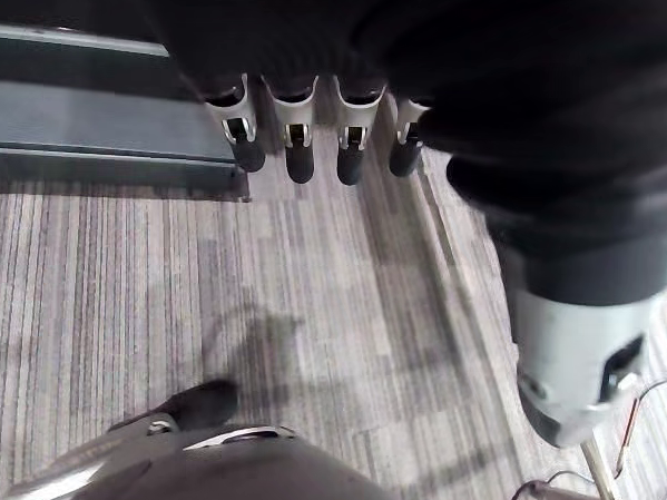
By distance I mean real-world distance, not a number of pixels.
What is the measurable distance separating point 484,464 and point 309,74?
81.2 centimetres

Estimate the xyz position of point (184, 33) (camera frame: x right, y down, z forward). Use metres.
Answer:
(-0.032, -0.046, 0.074)

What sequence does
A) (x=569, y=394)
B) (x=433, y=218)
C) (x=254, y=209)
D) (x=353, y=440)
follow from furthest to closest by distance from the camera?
(x=433, y=218) → (x=254, y=209) → (x=353, y=440) → (x=569, y=394)

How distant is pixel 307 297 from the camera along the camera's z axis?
0.649m

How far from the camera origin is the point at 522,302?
8.0 centimetres

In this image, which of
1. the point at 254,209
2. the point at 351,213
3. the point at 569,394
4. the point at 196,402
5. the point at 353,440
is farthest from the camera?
the point at 351,213

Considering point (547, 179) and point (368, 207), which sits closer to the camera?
point (547, 179)

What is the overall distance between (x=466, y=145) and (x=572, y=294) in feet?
0.127

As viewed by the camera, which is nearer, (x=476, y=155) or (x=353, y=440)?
(x=476, y=155)

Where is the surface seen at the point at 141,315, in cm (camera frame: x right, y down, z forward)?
(-31.3, 10.8, 55.5)

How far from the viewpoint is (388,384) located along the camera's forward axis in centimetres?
64.8

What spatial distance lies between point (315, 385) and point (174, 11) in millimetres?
608

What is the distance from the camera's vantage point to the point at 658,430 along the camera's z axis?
36.23 inches

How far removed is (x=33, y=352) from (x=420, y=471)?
66.6 cm

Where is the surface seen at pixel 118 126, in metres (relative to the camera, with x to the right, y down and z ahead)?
(-0.313, -0.180, 0.502)

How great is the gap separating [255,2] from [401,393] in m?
0.688

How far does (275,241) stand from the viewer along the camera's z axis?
665 millimetres

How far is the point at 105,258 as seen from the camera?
22.24 inches

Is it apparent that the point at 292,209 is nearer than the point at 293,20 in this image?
No

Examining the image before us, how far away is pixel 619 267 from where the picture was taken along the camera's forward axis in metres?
0.063

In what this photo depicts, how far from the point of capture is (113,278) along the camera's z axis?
0.559 meters

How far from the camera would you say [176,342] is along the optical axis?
558mm

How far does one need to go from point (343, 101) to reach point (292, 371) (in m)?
0.544
